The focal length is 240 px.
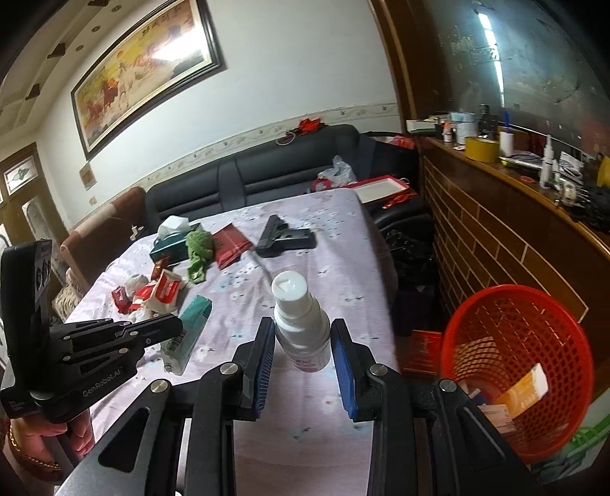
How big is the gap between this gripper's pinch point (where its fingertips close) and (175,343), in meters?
0.13

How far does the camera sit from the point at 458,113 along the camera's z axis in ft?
1.71

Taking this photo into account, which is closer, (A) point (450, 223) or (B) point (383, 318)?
(B) point (383, 318)

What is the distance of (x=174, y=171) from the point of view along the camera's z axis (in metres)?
1.72

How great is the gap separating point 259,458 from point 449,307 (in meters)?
0.87

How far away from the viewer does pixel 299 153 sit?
133.6cm

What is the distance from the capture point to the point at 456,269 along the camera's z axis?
69.3 cm

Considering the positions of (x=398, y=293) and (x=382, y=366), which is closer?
(x=382, y=366)

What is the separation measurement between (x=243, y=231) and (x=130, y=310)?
33.0 cm

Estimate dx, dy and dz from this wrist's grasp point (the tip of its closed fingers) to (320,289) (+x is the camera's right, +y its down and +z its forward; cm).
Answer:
(2.8, 0.1, 20.8)

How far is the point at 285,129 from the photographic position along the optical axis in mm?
1476

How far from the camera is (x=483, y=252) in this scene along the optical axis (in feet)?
1.63

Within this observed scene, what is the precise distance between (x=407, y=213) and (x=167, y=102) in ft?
6.42

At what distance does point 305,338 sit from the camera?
10.8 cm

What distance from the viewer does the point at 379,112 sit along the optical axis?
1.31 meters

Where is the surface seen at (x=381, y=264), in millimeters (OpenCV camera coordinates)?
(132, 1, 369)

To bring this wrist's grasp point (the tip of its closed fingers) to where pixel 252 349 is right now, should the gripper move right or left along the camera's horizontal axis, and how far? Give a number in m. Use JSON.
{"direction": "left", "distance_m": 0.022}

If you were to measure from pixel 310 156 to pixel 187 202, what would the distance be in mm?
978

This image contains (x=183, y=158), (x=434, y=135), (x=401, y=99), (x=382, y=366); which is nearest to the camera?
(x=382, y=366)

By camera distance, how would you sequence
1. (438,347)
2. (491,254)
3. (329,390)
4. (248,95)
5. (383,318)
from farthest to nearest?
(248,95) > (491,254) > (438,347) > (383,318) > (329,390)

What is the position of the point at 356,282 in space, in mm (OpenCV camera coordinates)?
(79, 26, 326)

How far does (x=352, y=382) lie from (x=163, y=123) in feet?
7.18

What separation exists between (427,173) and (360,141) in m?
0.42

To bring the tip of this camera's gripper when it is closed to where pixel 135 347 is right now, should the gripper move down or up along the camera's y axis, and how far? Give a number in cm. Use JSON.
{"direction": "down", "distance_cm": 2.4}

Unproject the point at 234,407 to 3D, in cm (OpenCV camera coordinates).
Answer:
(-2.2, 4.8, 6.6)

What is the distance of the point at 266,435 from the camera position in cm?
18.4

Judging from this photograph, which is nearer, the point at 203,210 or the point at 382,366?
the point at 382,366
